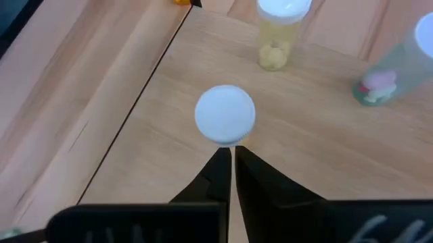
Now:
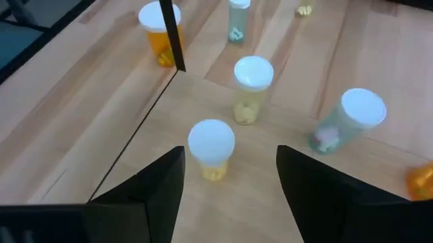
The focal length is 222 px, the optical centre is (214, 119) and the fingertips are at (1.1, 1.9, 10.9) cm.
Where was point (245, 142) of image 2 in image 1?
[272, 92]
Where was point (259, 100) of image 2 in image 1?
[291, 38]
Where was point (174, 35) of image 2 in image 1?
out of view
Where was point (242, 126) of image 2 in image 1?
[269, 72]
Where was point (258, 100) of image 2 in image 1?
[290, 37]
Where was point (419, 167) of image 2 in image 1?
out of view
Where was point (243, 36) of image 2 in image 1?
out of view
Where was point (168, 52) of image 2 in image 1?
out of view
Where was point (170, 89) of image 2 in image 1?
[183, 30]
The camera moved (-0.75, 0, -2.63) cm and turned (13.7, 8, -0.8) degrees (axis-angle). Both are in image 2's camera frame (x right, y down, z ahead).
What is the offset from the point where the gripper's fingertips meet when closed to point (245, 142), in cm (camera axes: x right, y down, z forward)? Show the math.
Same point in image 1: (272, 92)
Lens distortion: small
Corrected for the turn = (272, 92) rotated by (-13.7, -8, 0.8) degrees = (240, 146)
Parallax in x = 240 - 245 = -5 px, too small to triangulate
Depth ~ 18.9 cm
Right of the camera = (x - centre x) * depth / focal length = (245 - 214) * 18.9 / 222 = 2.6 cm
Down from the camera = (y - centre y) * depth / focal length = (142 - 119) * 18.9 / 222 = 2.0 cm
Offset = (right, down, depth) - fingertips = (2.6, 2.0, 18.9) - (1.1, 1.9, 10.9) = (1.5, 0.1, 8.0) cm
Between the fingers? no
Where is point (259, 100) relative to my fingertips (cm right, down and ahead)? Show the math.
Same point in image 1: (291, 38)
Lens distortion: small
Corrected for the turn = (291, 38) rotated by (-13.7, -8, 0.8) degrees = (255, 97)
Parallax in x = 255 - 259 = -4 px, too small to triangulate
Depth ~ 16.2 cm
Right of the camera = (x - centre x) * depth / focal length = (259 - 214) * 16.2 / 222 = 3.3 cm
Down from the camera = (y - centre y) * depth / focal length = (100 - 119) * 16.2 / 222 = -1.4 cm
Offset = (right, down, depth) - fingertips = (3.3, -1.4, 16.2) - (1.1, 1.9, 10.9) = (2.2, -3.3, 5.3) cm
Between the fingers? no
